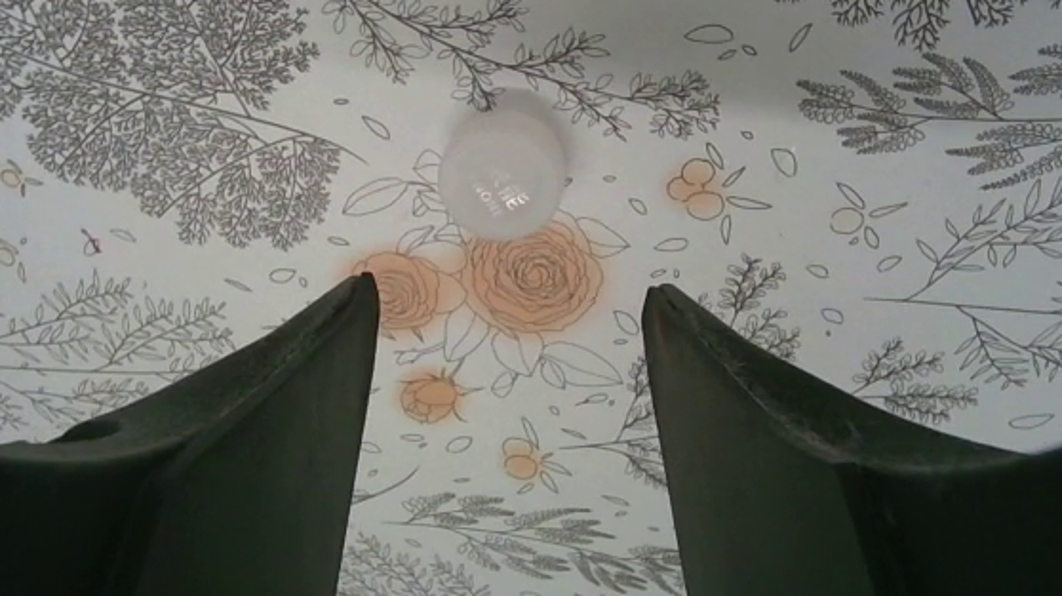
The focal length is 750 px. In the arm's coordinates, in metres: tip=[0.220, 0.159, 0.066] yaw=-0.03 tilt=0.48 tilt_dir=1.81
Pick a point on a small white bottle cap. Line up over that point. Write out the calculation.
Small white bottle cap: pixel (503, 160)
Going straight down, the gripper lands at: (536, 200)
Gap right in the image ≈ -0.008 m
Gap up in the image ≈ 0.009 m
Image right, in the arm's axes = (cos(yaw), sin(yaw)) = (cos(-0.03), sin(-0.03)) = (1.000, -0.030)
Image up, in the arm's axes = (-sin(yaw), cos(yaw)) = (0.030, 1.000)
Move = gap right × image right + gap up × image up = -0.008 × (1.000, -0.030) + 0.009 × (0.030, 1.000) = (-0.008, 0.009) m
Goal = tip + move = (0.220, 0.159) + (-0.008, 0.009) = (0.212, 0.168) m
Distance to move = √((-0.008)² + 0.009²) = 0.012 m
Already lined up (within 0.02 m)? 0.012 < 0.02, so yes
